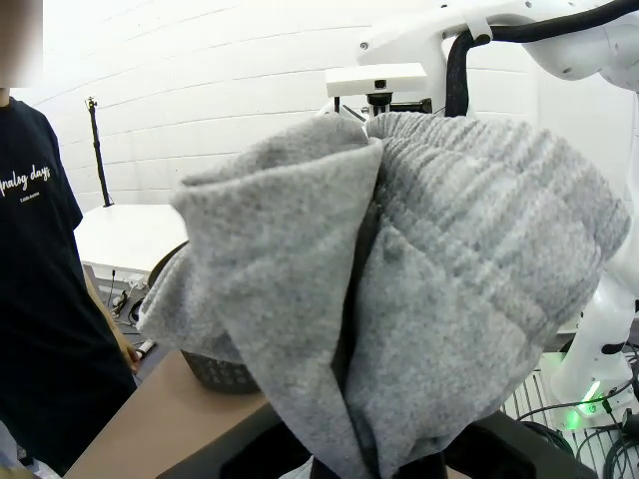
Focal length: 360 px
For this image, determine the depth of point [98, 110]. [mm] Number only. 1773
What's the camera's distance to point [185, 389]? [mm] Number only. 535
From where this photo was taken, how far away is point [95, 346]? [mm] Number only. 486
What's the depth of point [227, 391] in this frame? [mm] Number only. 521
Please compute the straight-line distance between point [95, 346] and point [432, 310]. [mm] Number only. 587
